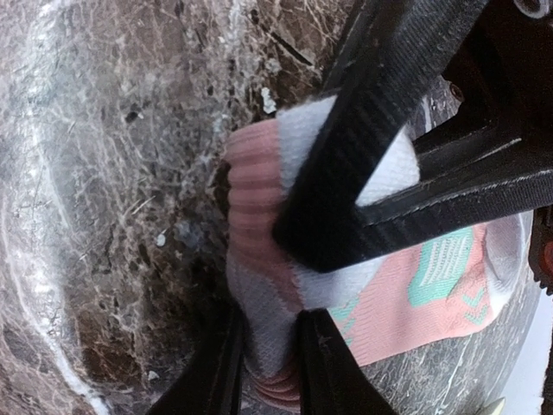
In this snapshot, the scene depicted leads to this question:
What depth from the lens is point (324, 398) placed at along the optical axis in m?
0.04

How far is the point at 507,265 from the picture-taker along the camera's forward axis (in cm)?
12.1

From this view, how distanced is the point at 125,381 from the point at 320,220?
8.3 centimetres

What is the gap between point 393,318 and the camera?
0.11m

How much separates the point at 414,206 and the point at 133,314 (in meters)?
0.08

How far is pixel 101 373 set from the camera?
0.07 metres

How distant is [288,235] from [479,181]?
3.9cm

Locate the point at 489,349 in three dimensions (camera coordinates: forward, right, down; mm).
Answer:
(243, 250, 159)

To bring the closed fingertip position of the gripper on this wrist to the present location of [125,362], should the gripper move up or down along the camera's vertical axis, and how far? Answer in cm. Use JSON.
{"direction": "down", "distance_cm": 1.9}

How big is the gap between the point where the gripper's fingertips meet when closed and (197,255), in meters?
0.03

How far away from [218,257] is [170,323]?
1.03 inches

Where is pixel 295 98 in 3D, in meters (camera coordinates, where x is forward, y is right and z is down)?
(0.090, 0.009, -0.035)

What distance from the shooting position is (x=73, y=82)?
0.06 meters

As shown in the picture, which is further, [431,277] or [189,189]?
[431,277]

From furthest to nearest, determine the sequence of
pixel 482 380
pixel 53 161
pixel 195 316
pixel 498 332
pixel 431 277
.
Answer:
pixel 482 380
pixel 498 332
pixel 431 277
pixel 195 316
pixel 53 161

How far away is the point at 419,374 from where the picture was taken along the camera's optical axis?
0.16 meters

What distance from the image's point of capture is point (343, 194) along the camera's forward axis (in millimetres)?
49

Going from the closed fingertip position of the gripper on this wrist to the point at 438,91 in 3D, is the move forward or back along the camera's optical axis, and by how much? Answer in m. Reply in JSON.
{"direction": "forward", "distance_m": 0.043}

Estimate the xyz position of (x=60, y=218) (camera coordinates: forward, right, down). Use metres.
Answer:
(0.065, -0.055, 0.003)

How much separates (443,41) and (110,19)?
79mm

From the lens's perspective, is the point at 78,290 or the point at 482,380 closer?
the point at 78,290

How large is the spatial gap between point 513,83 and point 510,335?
42.1 cm

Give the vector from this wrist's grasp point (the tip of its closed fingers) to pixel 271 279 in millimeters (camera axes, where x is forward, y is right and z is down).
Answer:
(-14, 0, -14)

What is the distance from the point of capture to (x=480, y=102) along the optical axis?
6.2cm

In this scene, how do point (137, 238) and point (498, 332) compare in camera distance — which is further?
point (498, 332)

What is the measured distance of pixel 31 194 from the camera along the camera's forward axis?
61 mm

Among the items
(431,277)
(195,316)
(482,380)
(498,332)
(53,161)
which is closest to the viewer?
(53,161)
